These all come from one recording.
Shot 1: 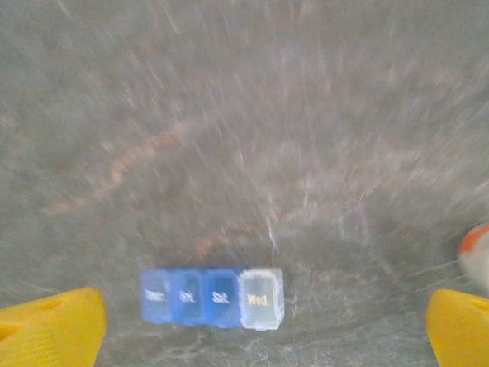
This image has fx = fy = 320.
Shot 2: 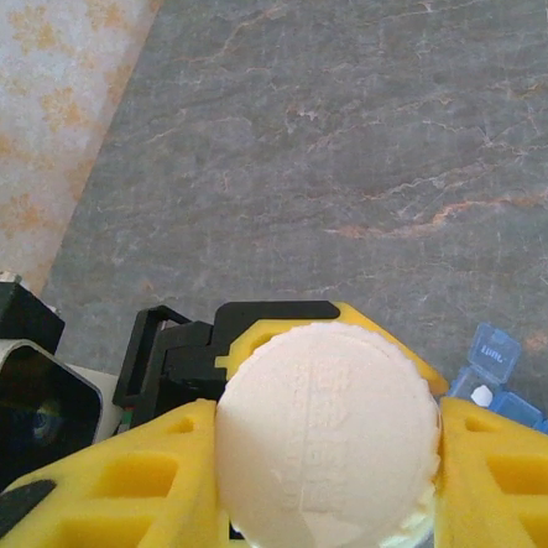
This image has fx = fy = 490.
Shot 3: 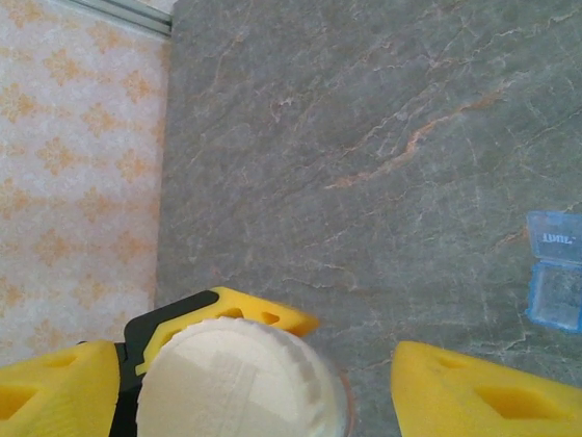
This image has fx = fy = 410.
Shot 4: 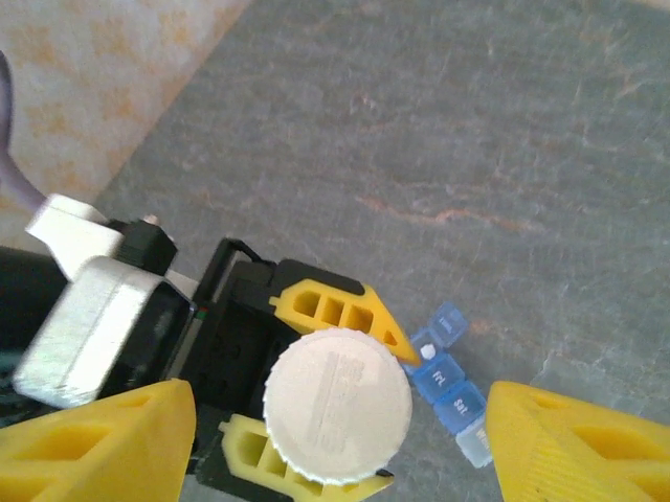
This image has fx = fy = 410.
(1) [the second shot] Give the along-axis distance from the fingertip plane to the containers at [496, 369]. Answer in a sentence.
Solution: Projected onto the approach axis, the distance from the fingertips to the containers at [496, 369] comes to 16.8 centimetres.
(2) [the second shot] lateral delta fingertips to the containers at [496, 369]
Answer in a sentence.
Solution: Compared with the fingertips, the containers at [496, 369] sits off to the side by 10.1 centimetres to the right.
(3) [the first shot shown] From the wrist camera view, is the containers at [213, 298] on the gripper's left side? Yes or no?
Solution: Yes.
